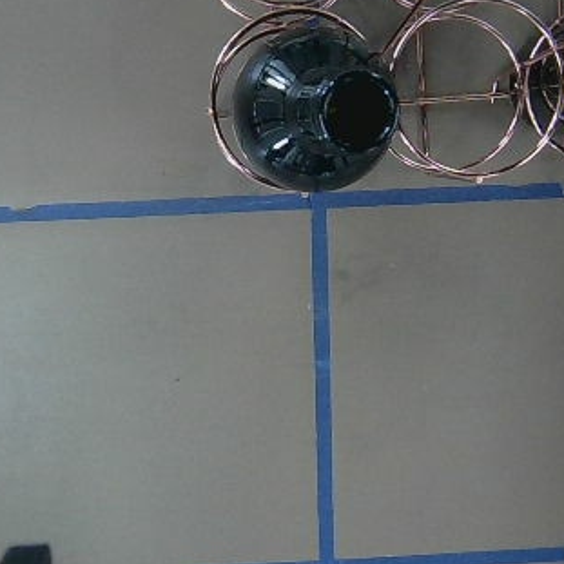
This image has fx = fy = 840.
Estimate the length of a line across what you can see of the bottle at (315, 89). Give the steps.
True size: about 7.2 cm
Endpoints: (315, 28), (315, 191)
Apparent size = 191 - 28 = 163 px
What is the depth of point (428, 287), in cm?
52.9
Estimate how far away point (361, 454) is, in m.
0.539
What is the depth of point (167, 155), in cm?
51.5
